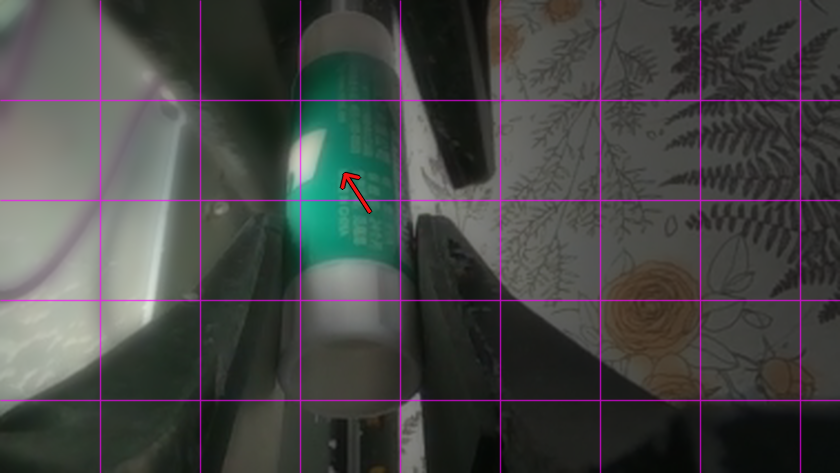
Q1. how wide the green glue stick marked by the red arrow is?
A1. 1.8 centimeters

